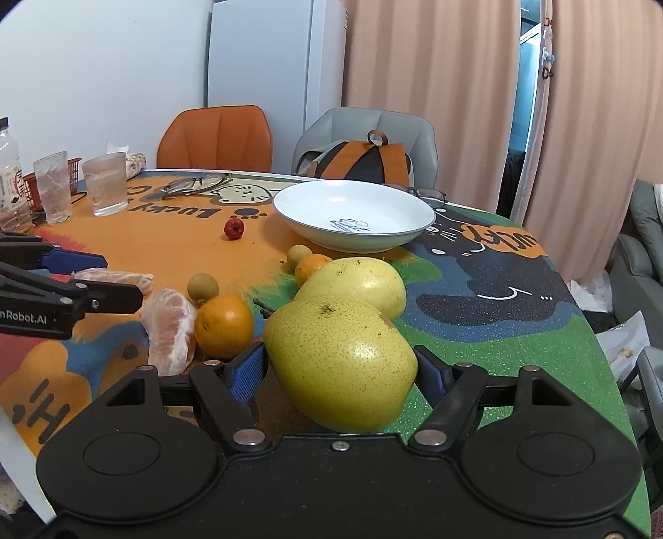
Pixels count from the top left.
1. Is the yellow pear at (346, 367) too wide for the robot's fingers, which open to 3.4 cm? Answer in JSON.
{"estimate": true}
2. Is the yellow pear supposed to come closer to the camera or go farther from the camera to get to the white bowl at (346, 216)? Answer in JSON.
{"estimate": "farther"}
3. Considering only the vertical axis of the image, is the backpack at (342, 159) down or up from the yellow pear? Answer in JSON.
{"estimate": "up"}
4. To get to the yellow pear, does the white bowl at (346, 216) need to travel up or down in the frame? Answer in JSON.
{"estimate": "down"}
5. Seen from the camera, does the white bowl at (346, 216) have to move closer or farther to get over to the backpack at (342, 159)? Answer in JSON.
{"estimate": "farther"}
